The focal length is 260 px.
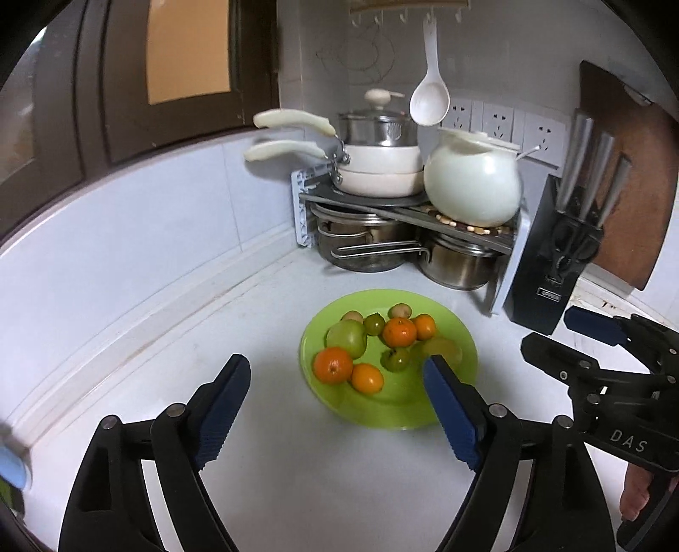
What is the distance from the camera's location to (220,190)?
14.48 inches

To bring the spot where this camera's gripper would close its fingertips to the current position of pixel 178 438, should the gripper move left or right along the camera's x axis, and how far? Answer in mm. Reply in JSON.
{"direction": "left", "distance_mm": 46}

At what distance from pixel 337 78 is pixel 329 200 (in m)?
0.266

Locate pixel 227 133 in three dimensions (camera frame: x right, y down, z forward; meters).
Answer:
(-0.199, -0.283, 0.385)

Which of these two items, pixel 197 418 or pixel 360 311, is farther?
pixel 360 311

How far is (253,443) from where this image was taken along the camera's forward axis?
228 millimetres

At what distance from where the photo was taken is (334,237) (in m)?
0.438

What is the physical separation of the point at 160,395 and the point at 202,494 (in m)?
0.311

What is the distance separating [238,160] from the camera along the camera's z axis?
37.1 centimetres

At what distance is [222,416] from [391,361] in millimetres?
234

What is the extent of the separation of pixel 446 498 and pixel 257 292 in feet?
1.329

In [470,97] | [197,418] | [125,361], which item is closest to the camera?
[197,418]

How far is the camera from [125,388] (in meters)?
0.260

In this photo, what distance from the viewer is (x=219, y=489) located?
0.181 m

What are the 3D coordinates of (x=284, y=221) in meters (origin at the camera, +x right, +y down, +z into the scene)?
(-0.106, -0.138, 0.513)

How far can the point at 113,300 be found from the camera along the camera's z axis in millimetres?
273

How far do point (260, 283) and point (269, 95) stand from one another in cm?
38.8

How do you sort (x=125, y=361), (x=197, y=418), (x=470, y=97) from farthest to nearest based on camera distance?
(x=470, y=97), (x=125, y=361), (x=197, y=418)

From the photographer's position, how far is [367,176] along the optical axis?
0.387 m

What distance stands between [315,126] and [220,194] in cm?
18.6

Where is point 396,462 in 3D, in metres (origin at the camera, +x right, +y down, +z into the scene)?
(0.059, 0.170, 0.211)

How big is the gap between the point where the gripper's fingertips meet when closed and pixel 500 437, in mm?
89

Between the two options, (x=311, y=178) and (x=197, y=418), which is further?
(x=311, y=178)

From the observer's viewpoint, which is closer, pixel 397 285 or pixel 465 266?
pixel 465 266

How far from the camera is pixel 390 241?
16.94 inches

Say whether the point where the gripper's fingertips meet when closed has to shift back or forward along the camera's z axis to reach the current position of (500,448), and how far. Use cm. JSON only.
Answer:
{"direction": "back", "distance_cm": 7.8}

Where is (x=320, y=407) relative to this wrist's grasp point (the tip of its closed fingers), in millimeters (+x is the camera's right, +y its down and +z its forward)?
(-18, 96, 136)
